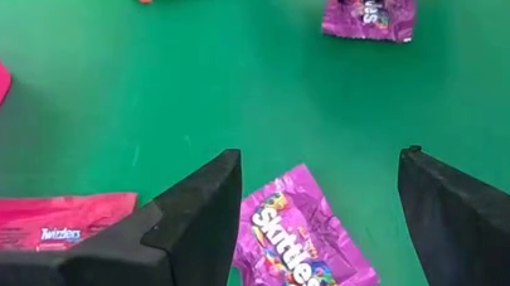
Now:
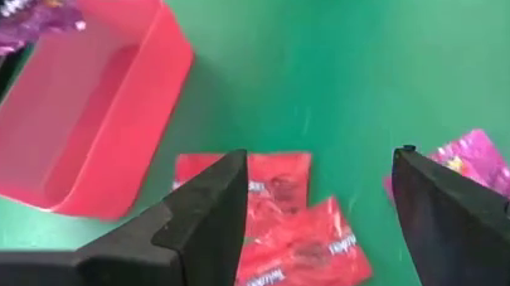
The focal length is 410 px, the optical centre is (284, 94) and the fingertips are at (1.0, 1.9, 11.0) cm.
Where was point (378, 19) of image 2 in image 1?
[217, 48]
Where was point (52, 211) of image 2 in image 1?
out of view
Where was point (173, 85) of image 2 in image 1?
out of view
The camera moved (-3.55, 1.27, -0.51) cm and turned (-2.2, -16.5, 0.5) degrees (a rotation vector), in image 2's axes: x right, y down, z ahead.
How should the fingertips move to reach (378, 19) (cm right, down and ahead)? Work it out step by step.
Match in image 1: (217, 48)
Lens distortion: small
With the camera's turn undone = (217, 48) rotated by (2.2, 16.5, -0.5) degrees = (335, 32)
Disparity in x = 335 - 378 = -43 px
Pixels from centre = 335 - 284 = 51 px
Depth = (focal length · move right - pixels from centre · move ahead) / disparity = (410 · (-3.55) - 51 · (-0.51)) / (-43) = (-1455.5 - (-26.01)) / (-43) = -1429.49 / (-43) = 33.2 cm
Right of the camera = (x - centre x) · depth / focal length = (378 - 284) · 33.2 / 410 = 7.6 cm
Down from the camera = (y - centre y) · depth / focal length = (19 - 94) · 33.2 / 410 = -6.1 cm
From the fingertips = (right, down, depth) - fingertips = (7.6, -6.1, 33.2) - (1.0, 1.9, 11.0) = (6.6, -8.0, 22.2) cm
If I closed now, would that point be between the fingertips? no
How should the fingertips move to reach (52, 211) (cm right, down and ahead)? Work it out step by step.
Match in image 1: out of view, so can't triangulate
Depth by eye ≈ 26.6 cm
Right of the camera ≈ -15.3 cm
Down from the camera ≈ 7.6 cm
From the fingertips = (right, down, depth) - fingertips = (-15.3, 7.6, 26.6) - (1.0, 1.9, 11.0) = (-16.3, 5.7, 15.6) cm
If I closed now, would that point be between the fingertips? no
